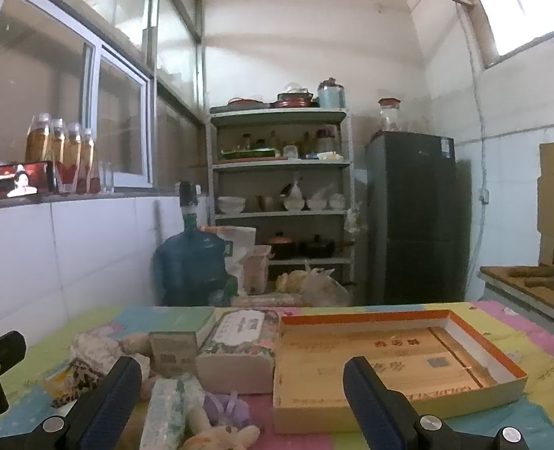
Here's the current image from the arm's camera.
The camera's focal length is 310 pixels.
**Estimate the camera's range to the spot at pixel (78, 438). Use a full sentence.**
The spot at pixel (78, 438) appears at a camera distance of 0.053 m.

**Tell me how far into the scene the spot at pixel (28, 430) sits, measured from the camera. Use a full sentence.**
The image puts the spot at pixel (28, 430) at a depth of 0.189 m.

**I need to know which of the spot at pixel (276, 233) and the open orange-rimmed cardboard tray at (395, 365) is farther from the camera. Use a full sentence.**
From the camera's viewpoint, the farther of the spot at pixel (276, 233) and the open orange-rimmed cardboard tray at (395, 365) is the spot at pixel (276, 233).

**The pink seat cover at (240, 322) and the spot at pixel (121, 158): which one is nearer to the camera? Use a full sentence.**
I'd need a view that shows the pink seat cover, and this one doesn't.

